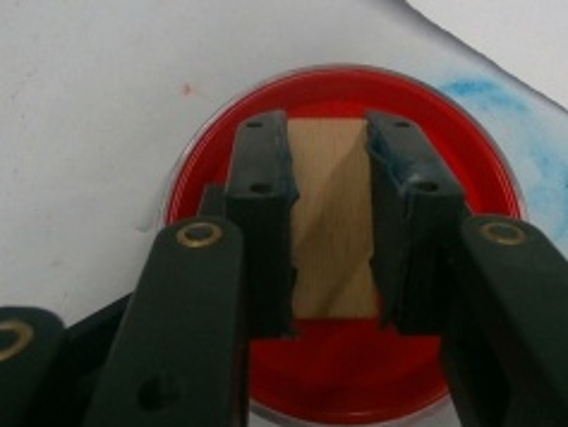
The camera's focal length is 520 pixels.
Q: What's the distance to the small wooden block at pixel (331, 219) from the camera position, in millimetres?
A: 98 millimetres
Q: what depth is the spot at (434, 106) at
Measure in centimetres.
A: 11.2 centimetres
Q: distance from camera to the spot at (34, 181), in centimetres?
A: 12.8 centimetres
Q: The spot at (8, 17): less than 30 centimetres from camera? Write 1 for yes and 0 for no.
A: 1
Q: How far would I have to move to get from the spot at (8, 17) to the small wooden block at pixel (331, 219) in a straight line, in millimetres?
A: 106 millimetres
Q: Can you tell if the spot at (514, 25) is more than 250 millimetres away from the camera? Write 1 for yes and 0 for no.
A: 0
